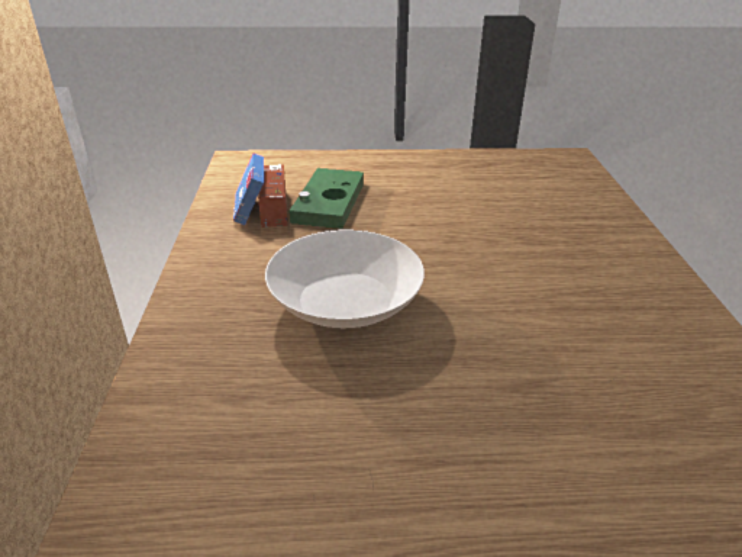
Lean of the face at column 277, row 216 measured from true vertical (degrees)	0
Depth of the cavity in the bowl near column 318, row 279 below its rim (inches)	1.7
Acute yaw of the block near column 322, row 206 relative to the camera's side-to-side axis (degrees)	79
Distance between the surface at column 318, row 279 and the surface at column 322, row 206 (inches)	7.0
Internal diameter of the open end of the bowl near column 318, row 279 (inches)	7.6
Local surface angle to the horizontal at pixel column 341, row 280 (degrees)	1
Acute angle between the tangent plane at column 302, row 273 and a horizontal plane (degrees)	40
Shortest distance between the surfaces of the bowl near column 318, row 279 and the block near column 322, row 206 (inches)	3.9
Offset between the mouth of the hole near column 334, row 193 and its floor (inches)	0.7
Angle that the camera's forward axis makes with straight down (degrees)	55
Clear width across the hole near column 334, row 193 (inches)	1.7
